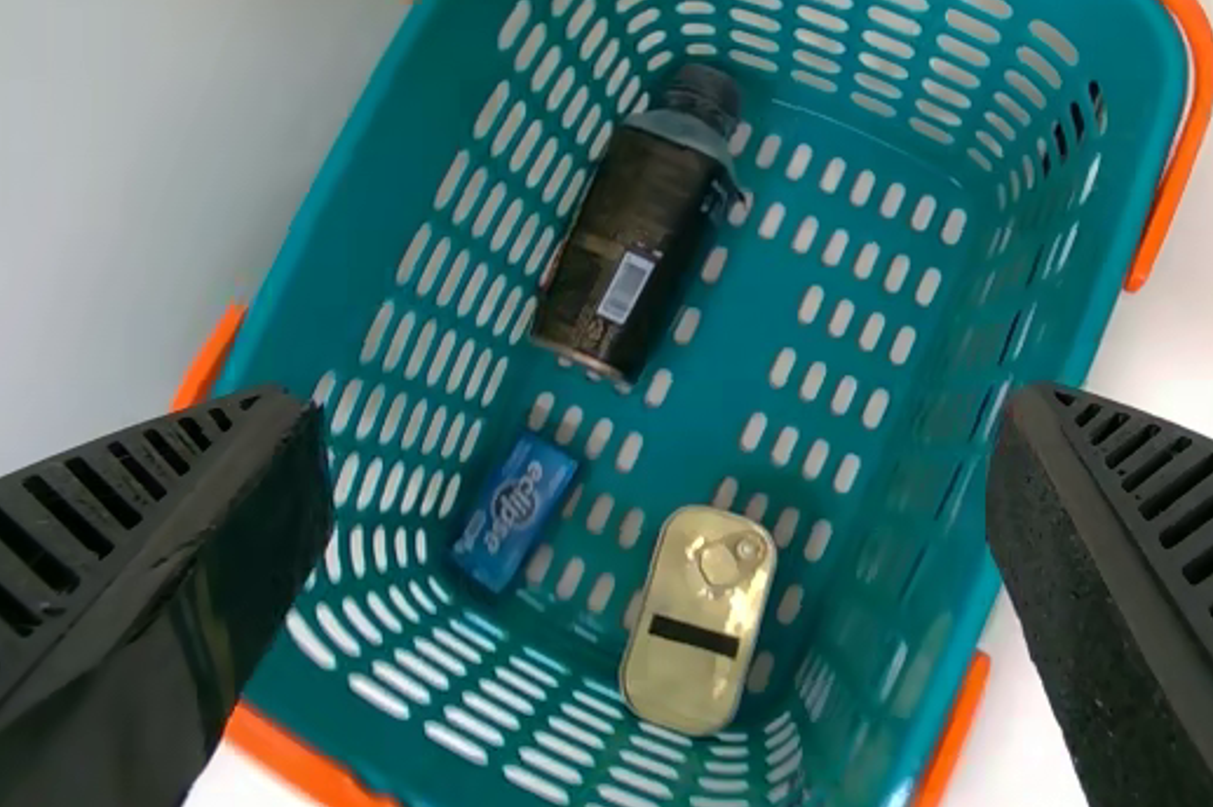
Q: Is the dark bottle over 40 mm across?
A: yes
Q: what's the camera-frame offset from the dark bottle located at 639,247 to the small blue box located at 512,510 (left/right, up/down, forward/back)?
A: left by 67 mm; down by 131 mm; forward by 26 mm
